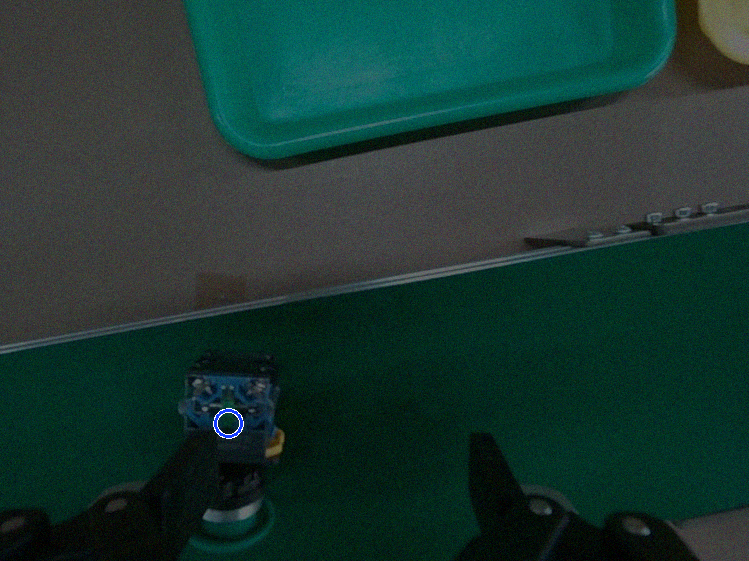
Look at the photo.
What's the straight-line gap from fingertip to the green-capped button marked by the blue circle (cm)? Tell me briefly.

Around 4.5 cm to the green-capped button marked by the blue circle.

